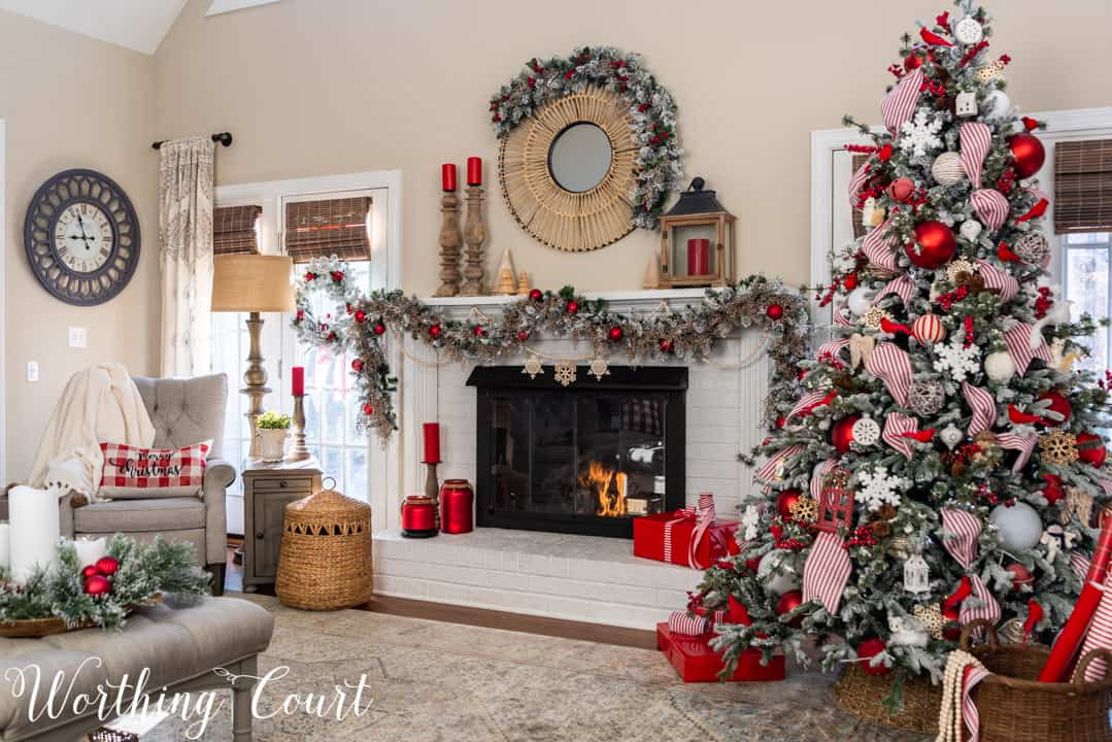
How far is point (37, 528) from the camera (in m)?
2.428
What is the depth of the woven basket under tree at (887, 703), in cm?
296.3
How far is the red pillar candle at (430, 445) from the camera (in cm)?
473.8
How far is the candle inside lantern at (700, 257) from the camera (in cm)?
430.5
